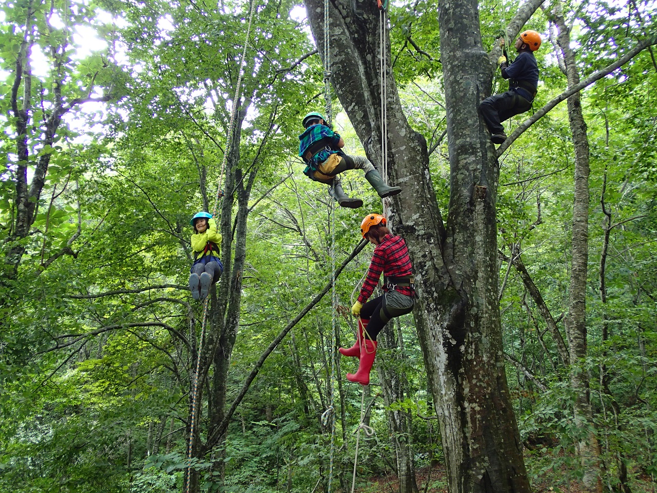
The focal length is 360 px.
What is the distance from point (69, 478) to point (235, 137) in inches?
230

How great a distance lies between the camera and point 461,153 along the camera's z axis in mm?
3018

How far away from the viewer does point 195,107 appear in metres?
7.81

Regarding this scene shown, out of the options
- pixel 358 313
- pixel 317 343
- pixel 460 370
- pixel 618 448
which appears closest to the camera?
pixel 460 370

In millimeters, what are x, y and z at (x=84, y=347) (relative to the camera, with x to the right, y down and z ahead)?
(-8233, 3427, 12297)

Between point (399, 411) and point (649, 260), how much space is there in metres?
6.41

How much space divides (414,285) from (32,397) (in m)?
5.86

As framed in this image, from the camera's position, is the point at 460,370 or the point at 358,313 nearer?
the point at 460,370

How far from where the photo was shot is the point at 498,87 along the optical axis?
5609 mm

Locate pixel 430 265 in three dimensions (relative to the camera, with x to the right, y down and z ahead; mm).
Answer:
(788, 149, 2814)

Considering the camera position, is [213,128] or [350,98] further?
[213,128]

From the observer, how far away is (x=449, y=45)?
3.23 meters

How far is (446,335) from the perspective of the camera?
2598mm

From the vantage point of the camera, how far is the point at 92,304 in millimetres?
5832

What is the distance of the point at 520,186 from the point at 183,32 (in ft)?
26.8

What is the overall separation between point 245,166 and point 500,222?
4744mm

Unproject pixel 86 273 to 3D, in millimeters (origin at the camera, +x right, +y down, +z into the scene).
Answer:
(-4166, 464, 6262)

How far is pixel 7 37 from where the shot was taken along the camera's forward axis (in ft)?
15.8

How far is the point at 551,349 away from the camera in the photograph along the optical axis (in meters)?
13.1

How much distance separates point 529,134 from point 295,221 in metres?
6.83

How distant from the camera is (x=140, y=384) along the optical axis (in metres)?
8.48

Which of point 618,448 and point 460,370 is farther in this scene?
point 618,448

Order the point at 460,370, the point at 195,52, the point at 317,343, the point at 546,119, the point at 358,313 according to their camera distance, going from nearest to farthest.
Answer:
1. the point at 460,370
2. the point at 358,313
3. the point at 195,52
4. the point at 546,119
5. the point at 317,343
